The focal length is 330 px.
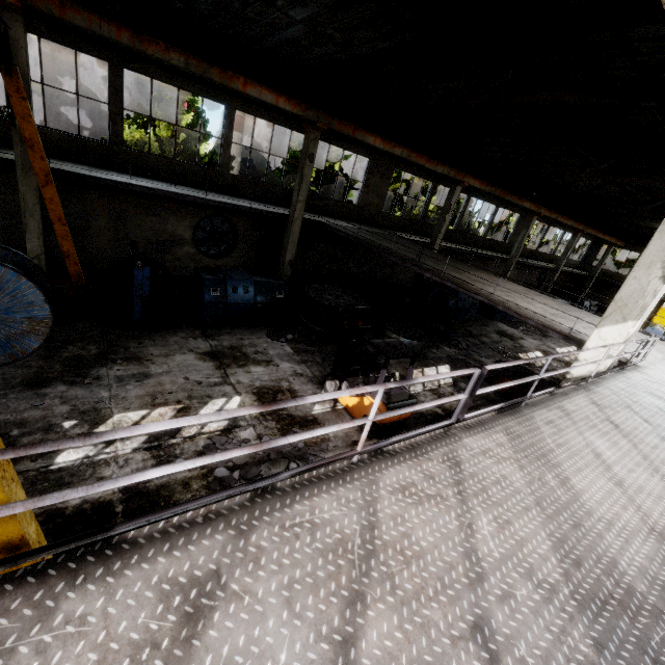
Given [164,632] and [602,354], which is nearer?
[164,632]

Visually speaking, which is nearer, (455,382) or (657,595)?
(657,595)

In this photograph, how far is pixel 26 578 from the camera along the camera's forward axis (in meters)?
1.35

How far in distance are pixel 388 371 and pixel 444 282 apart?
3.96m

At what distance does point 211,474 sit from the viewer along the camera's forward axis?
6.70 m

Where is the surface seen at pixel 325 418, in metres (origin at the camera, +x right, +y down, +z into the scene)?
(-0.19, 2.37, 9.21)

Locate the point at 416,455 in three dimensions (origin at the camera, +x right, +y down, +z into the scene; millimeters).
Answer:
(658, 969, 2617)

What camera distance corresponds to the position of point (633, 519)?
8.54ft

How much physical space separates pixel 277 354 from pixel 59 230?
7.55 meters

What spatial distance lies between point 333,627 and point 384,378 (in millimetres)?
7525

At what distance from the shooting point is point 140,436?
707cm

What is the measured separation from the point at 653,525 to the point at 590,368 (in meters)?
4.31

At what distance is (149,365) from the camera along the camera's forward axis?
367 inches

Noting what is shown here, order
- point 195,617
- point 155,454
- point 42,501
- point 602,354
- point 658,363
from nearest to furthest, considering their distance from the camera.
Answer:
point 42,501 < point 195,617 < point 602,354 < point 155,454 < point 658,363

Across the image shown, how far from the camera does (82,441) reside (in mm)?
1209

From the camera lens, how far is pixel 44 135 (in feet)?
38.0

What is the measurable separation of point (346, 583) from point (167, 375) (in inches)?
345

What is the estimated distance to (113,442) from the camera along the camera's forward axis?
267 inches

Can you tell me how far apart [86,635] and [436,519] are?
182 centimetres

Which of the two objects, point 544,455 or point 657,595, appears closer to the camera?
point 657,595

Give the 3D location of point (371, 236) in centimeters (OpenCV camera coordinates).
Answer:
(183, -453, 1566)

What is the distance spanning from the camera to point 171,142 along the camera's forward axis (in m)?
19.5

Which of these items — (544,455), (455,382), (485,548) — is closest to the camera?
(485,548)
